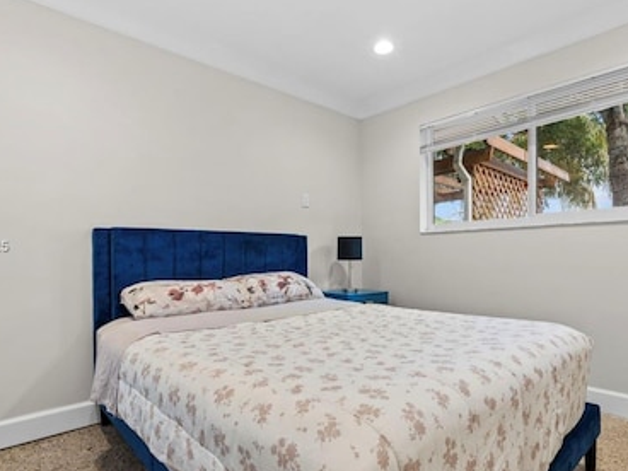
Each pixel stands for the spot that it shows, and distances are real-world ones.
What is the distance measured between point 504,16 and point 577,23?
0.50 metres

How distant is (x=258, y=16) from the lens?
2687mm

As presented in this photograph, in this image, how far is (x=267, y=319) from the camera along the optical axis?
7.40 feet

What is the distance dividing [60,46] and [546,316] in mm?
3515

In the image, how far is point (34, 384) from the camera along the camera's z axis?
231 centimetres

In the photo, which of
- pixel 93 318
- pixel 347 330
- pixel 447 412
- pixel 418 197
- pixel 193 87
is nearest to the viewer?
pixel 447 412

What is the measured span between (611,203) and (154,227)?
9.98 feet

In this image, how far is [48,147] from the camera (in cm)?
242

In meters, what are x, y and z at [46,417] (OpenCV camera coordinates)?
(-1.48, 1.02, 2.32)

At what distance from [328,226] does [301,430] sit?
301 cm

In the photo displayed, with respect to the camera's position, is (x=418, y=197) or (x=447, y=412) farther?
(x=418, y=197)

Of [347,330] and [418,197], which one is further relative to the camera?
[418,197]

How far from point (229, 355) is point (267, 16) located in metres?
2.21

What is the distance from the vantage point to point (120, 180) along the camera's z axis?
266cm

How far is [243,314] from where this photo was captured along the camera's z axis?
2.34 meters

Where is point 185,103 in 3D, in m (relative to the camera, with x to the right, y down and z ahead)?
(-0.90, -0.93, 2.97)

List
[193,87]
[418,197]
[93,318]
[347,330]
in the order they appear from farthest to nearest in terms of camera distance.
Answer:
[418,197] → [193,87] → [93,318] → [347,330]

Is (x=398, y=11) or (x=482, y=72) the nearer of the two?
(x=398, y=11)

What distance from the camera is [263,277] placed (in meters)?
2.88

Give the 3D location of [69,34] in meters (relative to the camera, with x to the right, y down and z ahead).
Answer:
(-1.43, -1.18, 2.52)

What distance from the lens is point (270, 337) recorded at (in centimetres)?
181

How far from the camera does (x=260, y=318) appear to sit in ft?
7.47

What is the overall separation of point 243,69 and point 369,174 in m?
1.55
